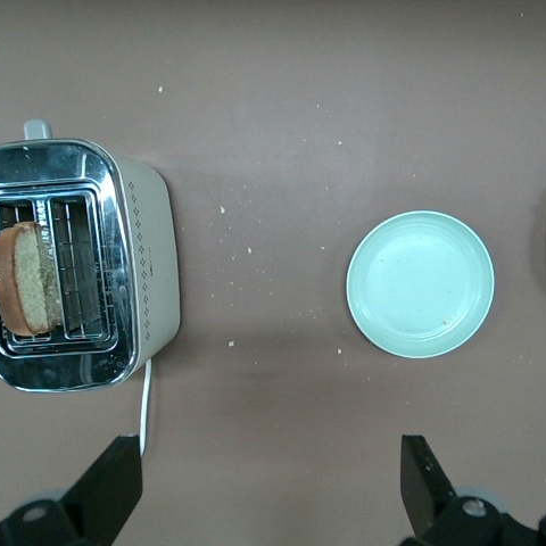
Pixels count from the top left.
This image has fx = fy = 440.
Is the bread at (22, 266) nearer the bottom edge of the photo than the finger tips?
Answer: No.
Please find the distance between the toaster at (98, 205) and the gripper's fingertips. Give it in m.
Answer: 0.335 m.
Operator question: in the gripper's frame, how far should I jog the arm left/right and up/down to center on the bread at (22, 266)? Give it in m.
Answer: Left 0.237 m, up 0.052 m.
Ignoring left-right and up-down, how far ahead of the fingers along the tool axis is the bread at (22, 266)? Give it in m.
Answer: 0.228 m.
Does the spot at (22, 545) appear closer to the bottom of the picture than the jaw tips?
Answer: Yes.
